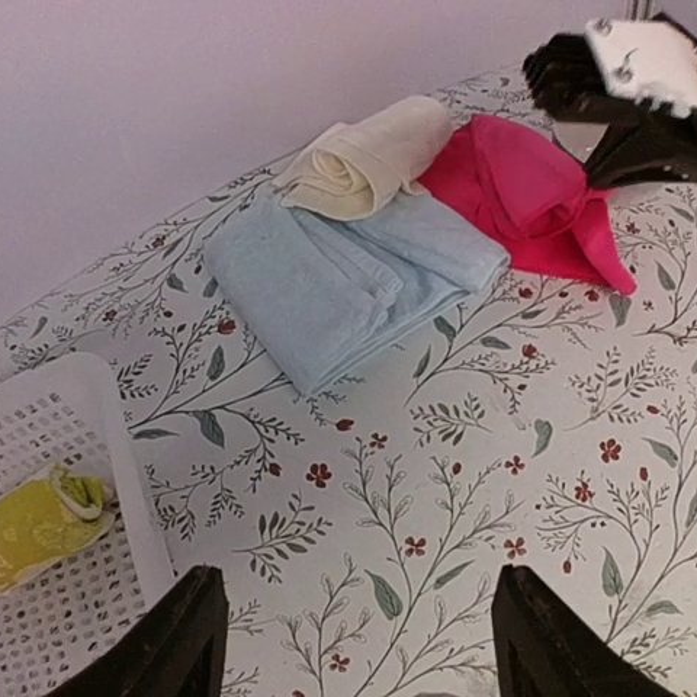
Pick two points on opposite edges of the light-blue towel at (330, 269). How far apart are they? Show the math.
Real size ≈ 18.0 cm
Opposite edges: (246, 322), (438, 202)
Size in the image = √((438 - 246)² + (322 - 202)²) = 226 px
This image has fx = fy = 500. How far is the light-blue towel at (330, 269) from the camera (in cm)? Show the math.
Distance = focal length × real size / size in the image = 500 × 18.0 / 226 = 39.8 cm
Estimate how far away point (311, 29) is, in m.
0.413
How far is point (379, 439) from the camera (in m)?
0.329
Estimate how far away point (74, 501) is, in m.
0.273
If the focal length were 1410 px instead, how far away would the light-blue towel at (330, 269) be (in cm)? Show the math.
Distance = focal length × real size / size in the image = 1410 × 18.0 / 226 = 112.3 cm
